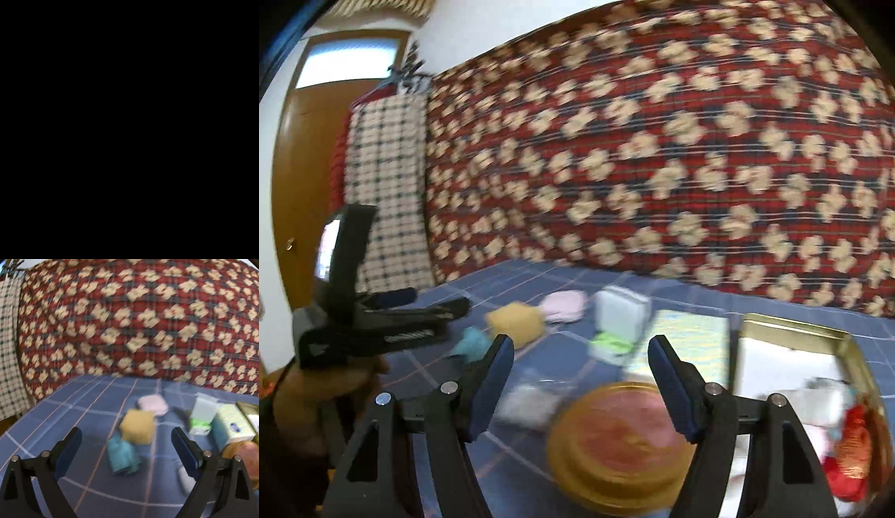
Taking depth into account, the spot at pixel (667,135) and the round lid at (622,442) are 49.1cm apart.
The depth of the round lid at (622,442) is 12.9cm.
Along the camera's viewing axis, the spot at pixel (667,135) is 40.2cm out.
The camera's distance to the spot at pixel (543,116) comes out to 52.3cm.
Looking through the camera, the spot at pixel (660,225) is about 48.4cm away.
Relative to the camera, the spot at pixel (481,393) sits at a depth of 7.6cm.
